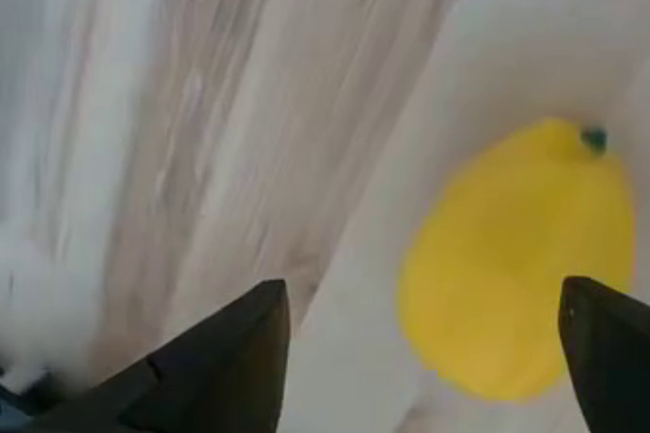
How far must I push the gripper forward so the fingertips line up with the lemon at x=516, y=257?
4.0 cm
What direction, left or right, puts the gripper in line with the lemon at x=516, y=257?
right
